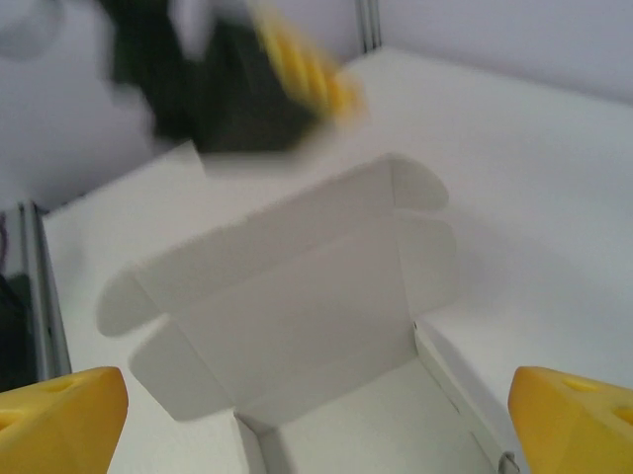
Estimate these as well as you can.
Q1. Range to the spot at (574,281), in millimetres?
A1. about 319 millimetres

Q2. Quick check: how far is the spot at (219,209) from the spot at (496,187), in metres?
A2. about 0.336 metres

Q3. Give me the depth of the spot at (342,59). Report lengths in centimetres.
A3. about 79.3 centimetres

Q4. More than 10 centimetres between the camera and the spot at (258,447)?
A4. yes

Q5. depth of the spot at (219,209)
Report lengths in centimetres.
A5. about 50.7 centimetres

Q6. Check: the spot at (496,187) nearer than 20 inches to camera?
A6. yes

